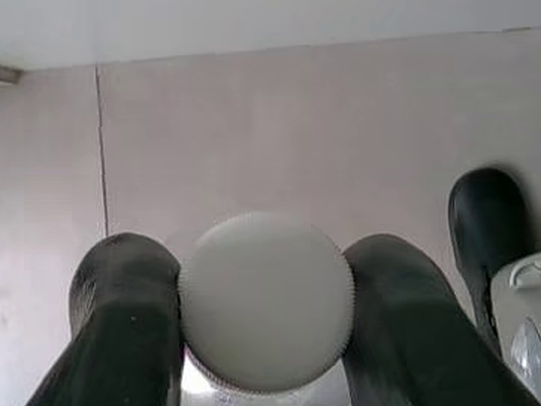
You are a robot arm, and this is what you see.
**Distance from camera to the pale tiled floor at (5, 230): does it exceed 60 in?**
no

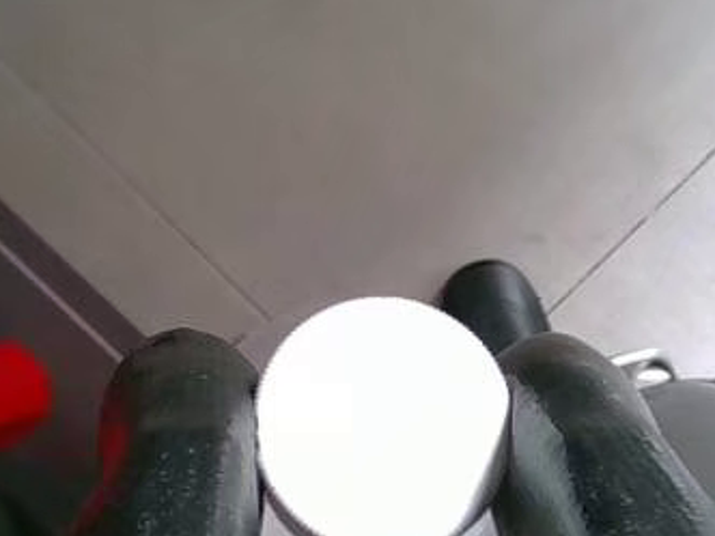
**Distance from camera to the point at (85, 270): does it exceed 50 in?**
no

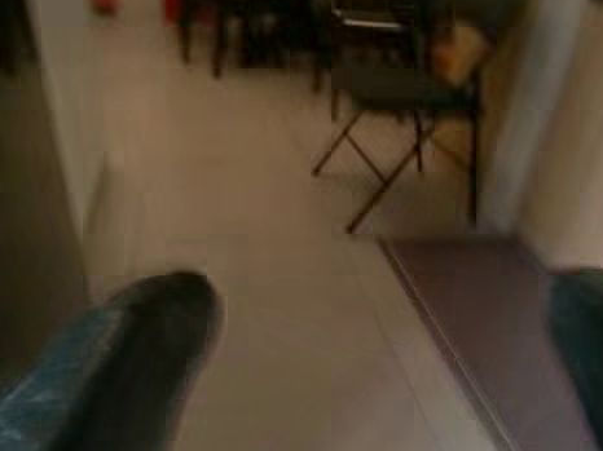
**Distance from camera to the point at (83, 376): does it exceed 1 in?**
yes

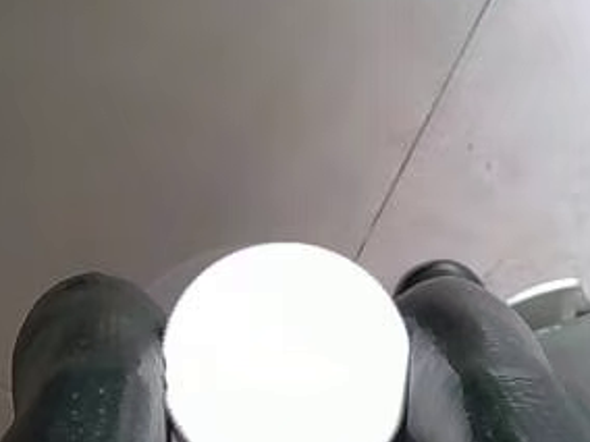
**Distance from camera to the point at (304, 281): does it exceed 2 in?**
yes

